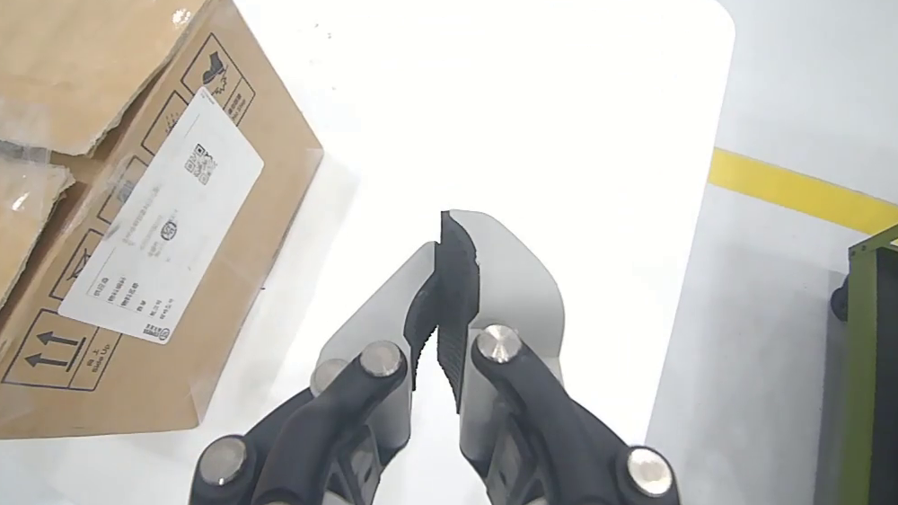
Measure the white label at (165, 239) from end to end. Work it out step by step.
True span ~ 12.9 cm
Endpoints: (109, 329), (236, 127)
Apparent span = sqrt((236 - 109)**2 + (329 - 127)**2) = 239 px
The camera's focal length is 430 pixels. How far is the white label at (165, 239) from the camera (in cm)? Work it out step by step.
Distance = focal length * true span / apparent span = 430 * 12.9 / 239 = 23.2 cm
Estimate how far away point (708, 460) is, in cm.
78.1
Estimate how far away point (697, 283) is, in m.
0.903
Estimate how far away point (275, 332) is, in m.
0.328
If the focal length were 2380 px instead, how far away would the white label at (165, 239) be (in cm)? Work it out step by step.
Distance = focal length * true span / apparent span = 2380 * 12.9 / 239 = 128.5 cm
